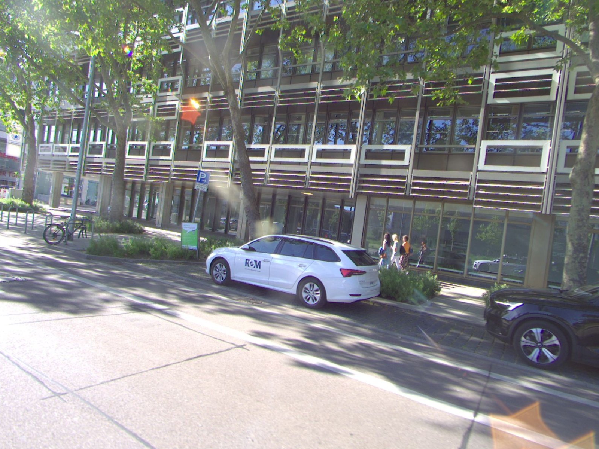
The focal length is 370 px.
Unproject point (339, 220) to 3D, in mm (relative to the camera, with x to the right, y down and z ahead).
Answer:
(2348, -205, 21627)

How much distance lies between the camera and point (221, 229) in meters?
31.1

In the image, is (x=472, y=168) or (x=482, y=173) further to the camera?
(x=472, y=168)

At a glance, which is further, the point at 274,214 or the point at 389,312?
the point at 274,214

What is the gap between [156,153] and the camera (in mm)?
25935

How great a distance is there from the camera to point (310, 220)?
88.4 feet

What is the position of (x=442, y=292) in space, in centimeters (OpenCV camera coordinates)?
(467, 215, 1192)

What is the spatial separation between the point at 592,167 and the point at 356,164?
31.5ft

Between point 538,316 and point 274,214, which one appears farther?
point 274,214

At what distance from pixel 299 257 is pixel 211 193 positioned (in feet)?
74.6

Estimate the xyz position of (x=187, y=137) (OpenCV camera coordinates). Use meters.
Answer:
(-7.66, -5.73, 25.68)

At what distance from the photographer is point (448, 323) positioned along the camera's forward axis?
7.97m

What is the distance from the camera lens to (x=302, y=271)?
801 centimetres

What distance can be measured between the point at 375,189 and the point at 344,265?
33.8ft

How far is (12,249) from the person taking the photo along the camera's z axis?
10392 millimetres

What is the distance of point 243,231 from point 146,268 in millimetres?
11448

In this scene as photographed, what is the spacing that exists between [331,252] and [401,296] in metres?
2.84

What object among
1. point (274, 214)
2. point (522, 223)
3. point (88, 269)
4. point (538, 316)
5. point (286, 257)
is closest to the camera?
point (538, 316)

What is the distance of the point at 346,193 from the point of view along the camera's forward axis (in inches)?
714

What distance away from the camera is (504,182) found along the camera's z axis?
14.6 meters

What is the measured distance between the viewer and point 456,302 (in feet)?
33.9

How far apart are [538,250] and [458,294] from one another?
462cm

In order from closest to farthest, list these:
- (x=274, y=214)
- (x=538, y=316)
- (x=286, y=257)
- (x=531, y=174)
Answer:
(x=538, y=316)
(x=286, y=257)
(x=531, y=174)
(x=274, y=214)
